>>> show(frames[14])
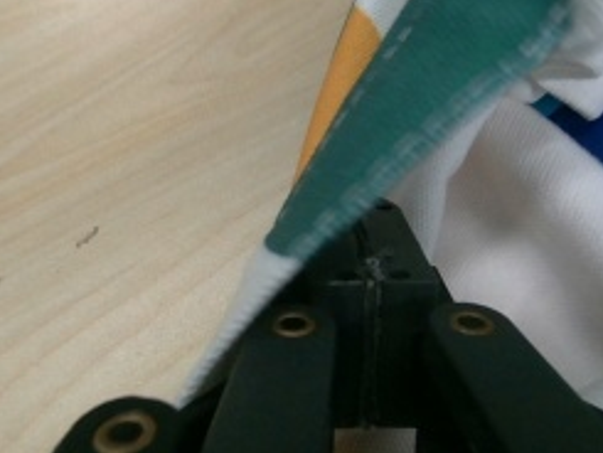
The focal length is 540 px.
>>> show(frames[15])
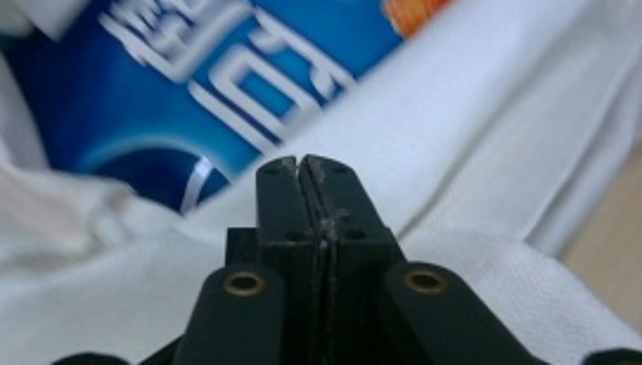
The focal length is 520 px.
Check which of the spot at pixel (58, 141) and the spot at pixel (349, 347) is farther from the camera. spot at pixel (58, 141)
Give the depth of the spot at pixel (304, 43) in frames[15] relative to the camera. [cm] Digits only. 15.4
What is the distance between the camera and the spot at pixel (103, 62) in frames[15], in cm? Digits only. 15.2
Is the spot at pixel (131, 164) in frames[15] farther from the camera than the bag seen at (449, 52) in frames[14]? yes
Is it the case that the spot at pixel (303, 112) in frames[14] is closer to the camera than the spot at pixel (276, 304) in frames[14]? no
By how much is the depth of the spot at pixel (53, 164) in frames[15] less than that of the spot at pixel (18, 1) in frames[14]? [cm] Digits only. 6.0
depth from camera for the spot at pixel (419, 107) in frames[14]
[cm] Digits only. 7.4
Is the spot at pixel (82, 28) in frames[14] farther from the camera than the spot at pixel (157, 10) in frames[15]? yes
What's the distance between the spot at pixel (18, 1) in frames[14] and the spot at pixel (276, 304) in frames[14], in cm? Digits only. 19.3
